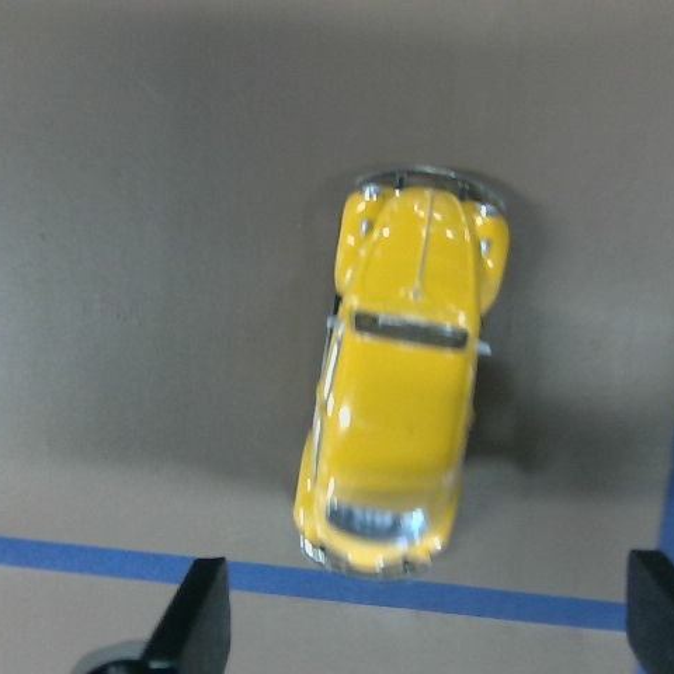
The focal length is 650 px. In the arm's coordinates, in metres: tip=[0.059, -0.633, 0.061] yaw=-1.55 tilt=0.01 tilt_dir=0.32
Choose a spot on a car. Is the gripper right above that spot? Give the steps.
Car: pixel (421, 246)
Spot straight below the gripper: (414, 526)
Error right in the picture ≈ 0.002 m
Error up in the picture ≈ 0.082 m
Picture right, in the arm's axes = (cos(yaw), sin(yaw)) = (cos(-1.55), sin(-1.55)) = (0.021, -1.000)
Picture up, in the arm's axes = (-sin(yaw), cos(yaw)) = (1.000, 0.021)
Move = error right × picture right + error up × picture up = 0.002 × (0.021, -1.000) + 0.082 × (1.000, 0.021) = (0.082, 0.000) m
Target = tip + move = (0.059, -0.633) + (0.082, 0.000) = (0.141, -0.633) m
Length of the move = √(0.082² + 0.000²) = 0.082 m
Lined up (within 0.02 m)? 0.082 ≥ 0.02, so no
